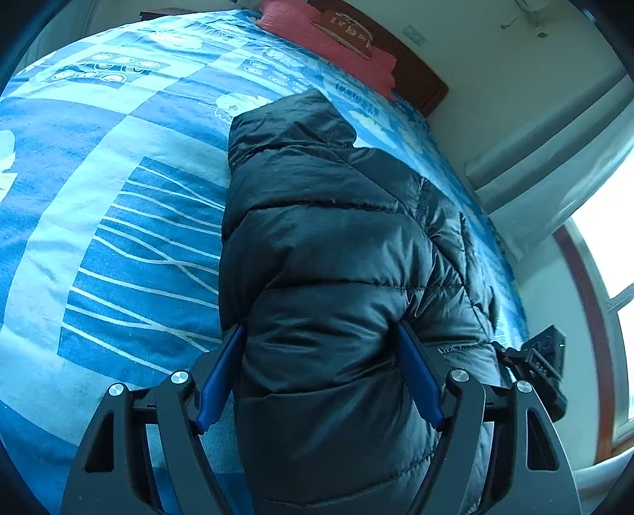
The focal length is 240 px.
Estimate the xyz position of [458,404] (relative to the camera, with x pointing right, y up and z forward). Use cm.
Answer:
(4.2, -4.2, 5.7)

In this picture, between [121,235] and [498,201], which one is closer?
[121,235]

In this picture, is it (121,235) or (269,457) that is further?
(121,235)

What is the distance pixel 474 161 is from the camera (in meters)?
0.88

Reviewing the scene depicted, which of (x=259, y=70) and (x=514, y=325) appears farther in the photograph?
(x=514, y=325)

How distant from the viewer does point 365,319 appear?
3.82 inches

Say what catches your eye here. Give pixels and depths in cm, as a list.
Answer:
- black puffer jacket (337, 246): 9.8 cm

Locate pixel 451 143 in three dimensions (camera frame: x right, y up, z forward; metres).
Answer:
(0.770, 0.724, 1.143)

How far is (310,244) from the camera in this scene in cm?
9.6

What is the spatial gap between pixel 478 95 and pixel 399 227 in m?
1.67

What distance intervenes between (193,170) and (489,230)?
3.333 ft

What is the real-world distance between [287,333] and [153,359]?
7.0 centimetres

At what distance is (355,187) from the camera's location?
115 millimetres

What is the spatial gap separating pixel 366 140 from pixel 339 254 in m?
0.40

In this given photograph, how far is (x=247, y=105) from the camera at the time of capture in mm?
245

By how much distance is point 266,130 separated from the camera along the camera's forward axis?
0.14 meters

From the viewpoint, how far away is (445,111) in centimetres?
123.5

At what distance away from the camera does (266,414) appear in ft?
0.27
